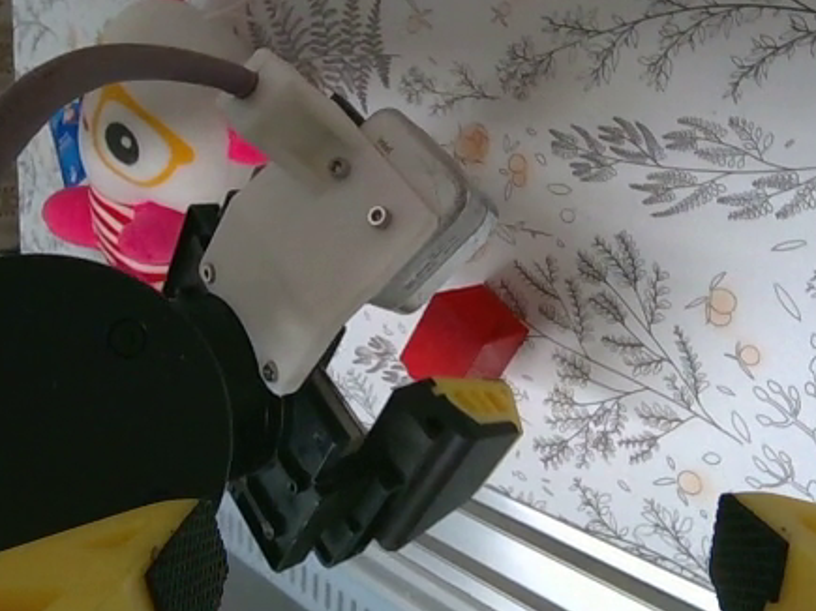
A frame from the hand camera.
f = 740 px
What's the spacing between the jaw tips and the red lego near x=464, y=332 (inches)? No need to be exact. Just the number. 8
